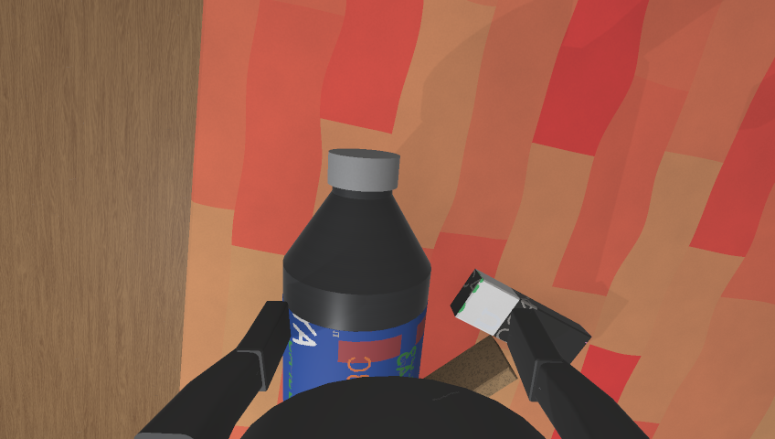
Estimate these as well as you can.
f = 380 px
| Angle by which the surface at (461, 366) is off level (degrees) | 90 degrees |
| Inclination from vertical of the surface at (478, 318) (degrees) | 90 degrees |
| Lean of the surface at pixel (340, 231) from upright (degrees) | 51 degrees |
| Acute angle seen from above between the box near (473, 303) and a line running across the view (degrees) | 30 degrees |
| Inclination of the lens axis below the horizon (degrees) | 73 degrees |
